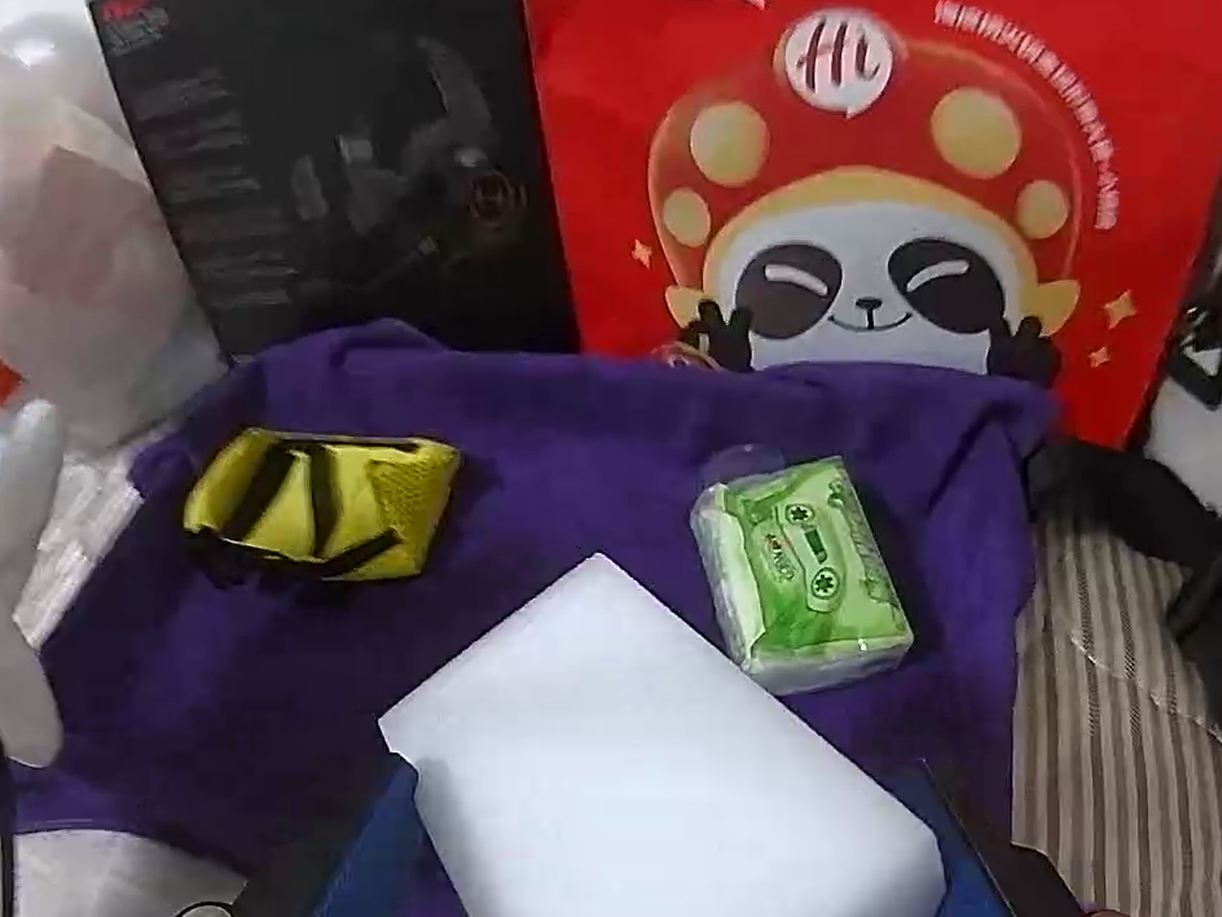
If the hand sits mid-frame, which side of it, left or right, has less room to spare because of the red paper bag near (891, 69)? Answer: Right.
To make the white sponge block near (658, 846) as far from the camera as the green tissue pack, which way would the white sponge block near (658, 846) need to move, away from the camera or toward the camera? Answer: Away from the camera.
